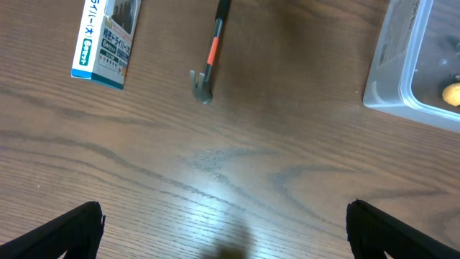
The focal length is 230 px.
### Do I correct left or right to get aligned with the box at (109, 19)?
left

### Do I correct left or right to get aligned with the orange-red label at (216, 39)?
left

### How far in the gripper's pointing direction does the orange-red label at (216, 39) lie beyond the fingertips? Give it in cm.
22.9 centimeters

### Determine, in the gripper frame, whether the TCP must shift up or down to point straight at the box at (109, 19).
up

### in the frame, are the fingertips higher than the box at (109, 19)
no

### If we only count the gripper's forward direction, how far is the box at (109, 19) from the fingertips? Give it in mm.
202 millimeters

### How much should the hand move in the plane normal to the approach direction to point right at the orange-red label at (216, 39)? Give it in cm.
1.7 centimeters left, then 4.7 centimeters up

